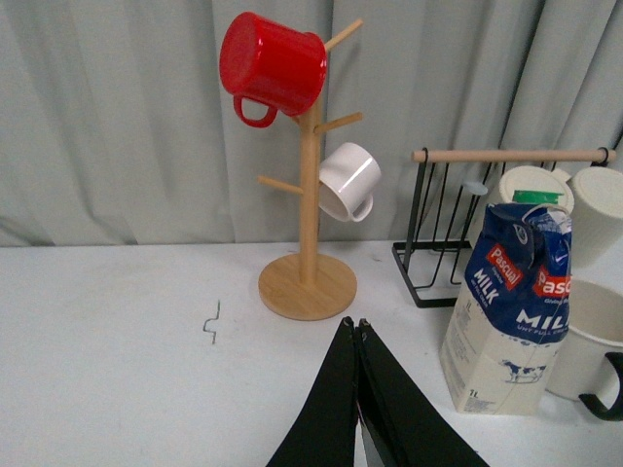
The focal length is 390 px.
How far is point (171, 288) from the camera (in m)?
0.50
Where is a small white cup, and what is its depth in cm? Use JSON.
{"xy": [582, 370], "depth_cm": 34.3}
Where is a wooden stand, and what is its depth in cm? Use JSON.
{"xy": [308, 286], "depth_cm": 48.7}
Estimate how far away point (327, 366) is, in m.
0.08
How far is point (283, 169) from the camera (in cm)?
50.0
